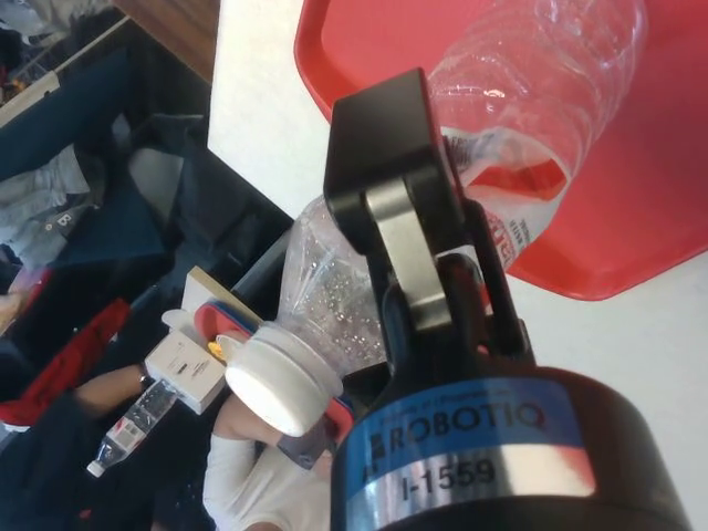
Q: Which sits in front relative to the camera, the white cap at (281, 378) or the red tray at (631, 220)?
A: The white cap is nearer the lens.
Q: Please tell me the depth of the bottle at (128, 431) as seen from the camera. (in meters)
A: That's 1.308 meters.
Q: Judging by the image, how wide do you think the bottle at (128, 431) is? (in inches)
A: About 2.4 inches, judging by the image.
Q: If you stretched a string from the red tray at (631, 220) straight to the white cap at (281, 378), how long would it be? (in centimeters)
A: Looks like 26.1 centimeters.
